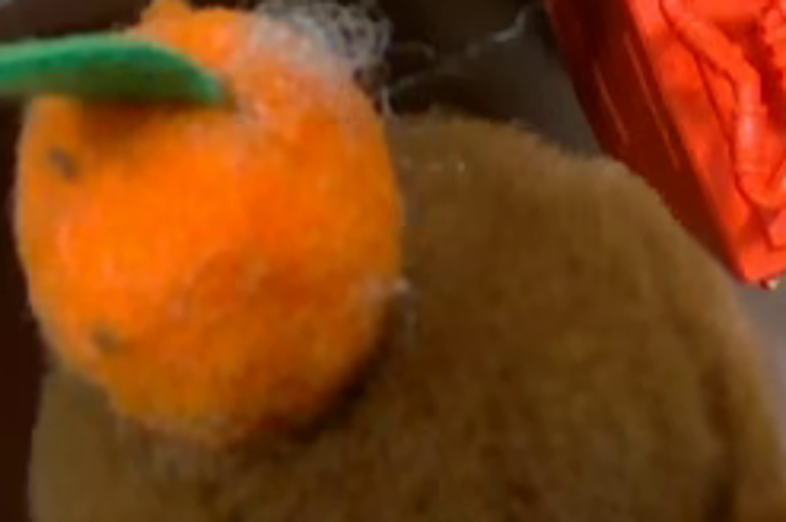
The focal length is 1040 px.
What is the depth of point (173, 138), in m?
0.07
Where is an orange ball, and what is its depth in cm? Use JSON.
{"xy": [208, 218], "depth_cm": 6.7}
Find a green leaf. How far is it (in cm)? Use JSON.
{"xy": [103, 65], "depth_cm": 6.6}
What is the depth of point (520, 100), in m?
0.17
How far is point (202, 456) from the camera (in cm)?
7.5
